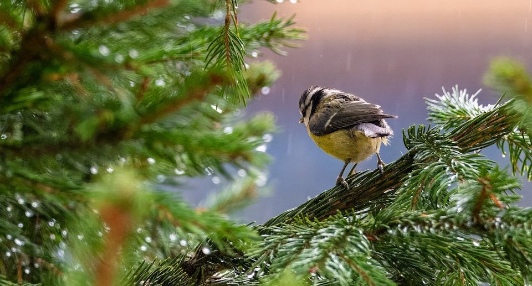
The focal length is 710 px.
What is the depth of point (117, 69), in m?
0.374
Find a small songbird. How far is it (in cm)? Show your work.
Location: (344, 126)
Edge pixels: (302, 94), (383, 162)
Size in the image = √((383 − 302)² + (162 − 94)²) = 106 px
True size ≈ 8.5 cm
Distance from the camera = focal length × true size / size in the image = 710 × 8.5 / 106 = 56.9 cm
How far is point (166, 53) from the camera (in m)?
0.406
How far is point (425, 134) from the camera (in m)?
0.415
